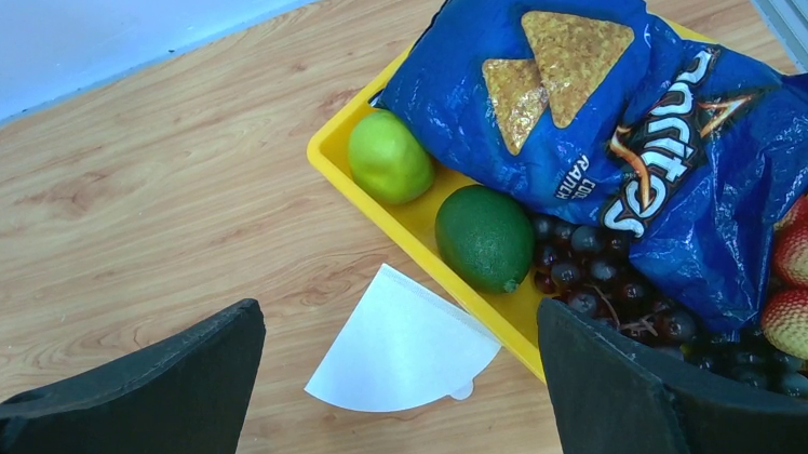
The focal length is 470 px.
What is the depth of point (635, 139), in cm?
25.9
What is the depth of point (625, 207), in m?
0.258
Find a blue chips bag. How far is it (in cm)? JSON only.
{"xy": [595, 118], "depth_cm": 25.7}
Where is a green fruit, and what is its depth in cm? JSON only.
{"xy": [388, 158], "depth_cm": 33.7}
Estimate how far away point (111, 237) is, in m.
0.475
